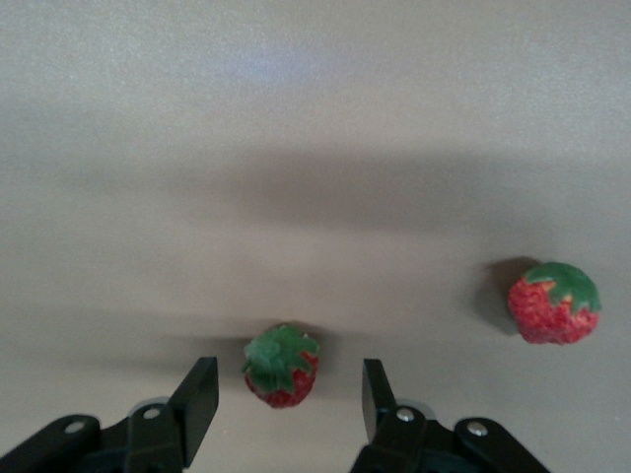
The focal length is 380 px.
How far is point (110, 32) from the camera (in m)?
0.132
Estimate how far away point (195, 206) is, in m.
0.151
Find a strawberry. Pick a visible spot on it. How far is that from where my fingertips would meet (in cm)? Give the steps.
Where the fingertips would meet: at (292, 376), depth ≈ 16.4 cm
Strawberry: at (281, 365), depth ≈ 14.5 cm
Forward = object depth - fingertip depth = 14.5 - 16.4 = -1.9 cm
Right of the fingertips ≈ -0.3 cm
Down from the fingertips ≈ -1.1 cm
Distance = sqrt(forward^2 + right^2 + down^2) = sqrt((-1.9)^2 + (-0.3)^2 + (-1.1)^2) = 2.2 cm
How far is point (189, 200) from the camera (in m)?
0.150
